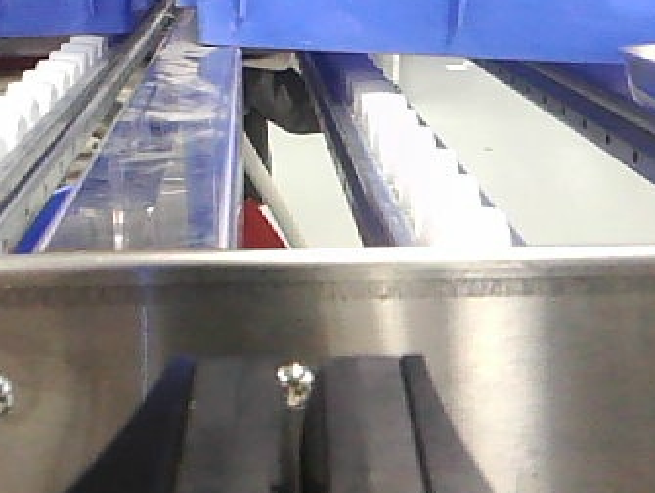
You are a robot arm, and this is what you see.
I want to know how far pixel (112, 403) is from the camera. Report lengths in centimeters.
18.7 cm
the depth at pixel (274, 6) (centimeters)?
45.9 cm
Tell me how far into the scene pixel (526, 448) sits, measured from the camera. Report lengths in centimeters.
20.1 cm
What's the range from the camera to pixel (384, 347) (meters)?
0.193 m
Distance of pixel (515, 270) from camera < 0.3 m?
Yep
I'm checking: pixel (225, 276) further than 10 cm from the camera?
Yep
